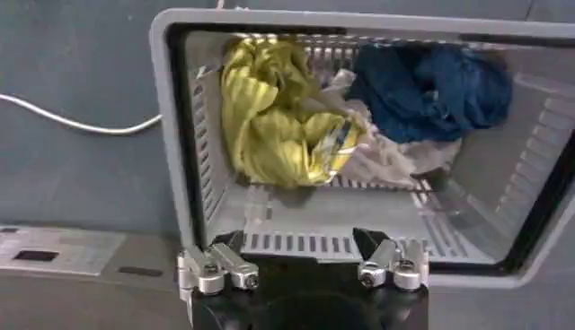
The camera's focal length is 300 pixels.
Say which is nearer to the lens: the point at (135,70) or the point at (523,69). Answer in JSON.
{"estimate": "point at (523,69)"}

distance from camera to the point at (541,254)? [metres] Answer in JSON.
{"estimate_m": 0.383}

Guess how far the point at (138,65) is from the lens. [metres] Answer in JSON.
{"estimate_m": 0.505}

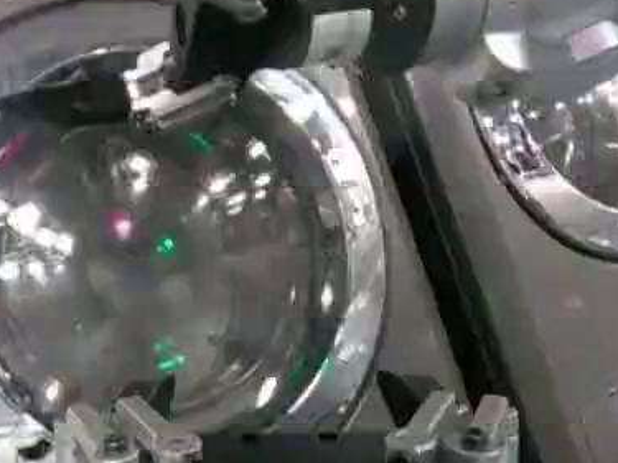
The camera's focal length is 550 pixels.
Say which is nearer to the lens: the point at (561,195) or the door at (157,261). Answer in JSON.
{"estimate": "door at (157,261)"}

distance from camera to the point at (287,376)? [metres] Answer in JSON.
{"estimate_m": 0.619}

Guess how far the point at (145,23) is from the lens. [metres] Answer in JSON.
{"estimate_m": 0.599}

